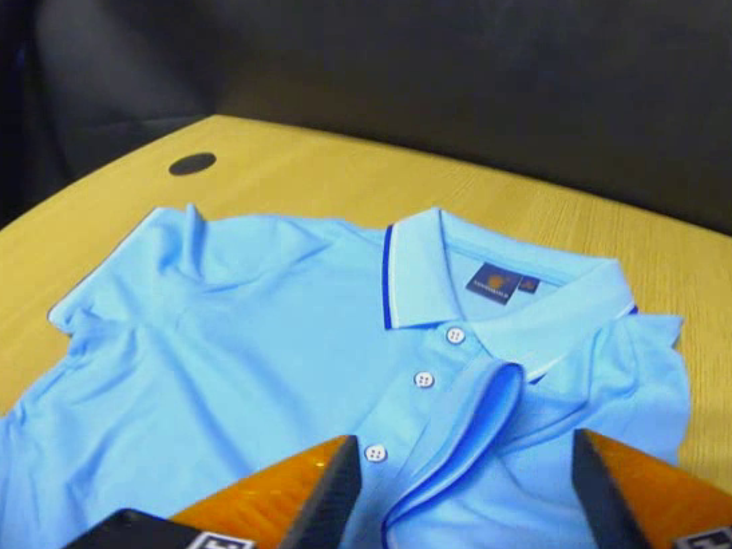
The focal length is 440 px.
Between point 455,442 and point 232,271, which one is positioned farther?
point 232,271

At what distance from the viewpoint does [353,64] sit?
388 mm

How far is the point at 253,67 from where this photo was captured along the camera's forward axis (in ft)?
1.449

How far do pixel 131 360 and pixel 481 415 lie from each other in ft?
0.652

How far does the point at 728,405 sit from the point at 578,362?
98 millimetres

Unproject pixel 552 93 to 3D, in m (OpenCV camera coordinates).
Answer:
(0.146, -0.173, 0.300)

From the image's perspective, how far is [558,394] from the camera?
182 millimetres

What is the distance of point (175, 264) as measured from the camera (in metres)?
0.295

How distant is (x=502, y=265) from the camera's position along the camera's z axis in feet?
0.903

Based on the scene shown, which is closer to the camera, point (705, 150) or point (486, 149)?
point (705, 150)

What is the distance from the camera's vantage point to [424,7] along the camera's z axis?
0.304 m

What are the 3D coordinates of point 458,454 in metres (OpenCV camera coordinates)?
(0.032, 0.080, 0.151)

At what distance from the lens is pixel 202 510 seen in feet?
0.313

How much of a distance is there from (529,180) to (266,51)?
0.338 metres

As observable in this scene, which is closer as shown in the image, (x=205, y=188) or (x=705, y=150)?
(x=705, y=150)

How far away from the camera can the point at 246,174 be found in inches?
16.51

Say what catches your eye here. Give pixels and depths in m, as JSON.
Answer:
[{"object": "light blue polo shirt", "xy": [245, 347], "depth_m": 0.230}]

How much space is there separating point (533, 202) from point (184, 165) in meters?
0.389
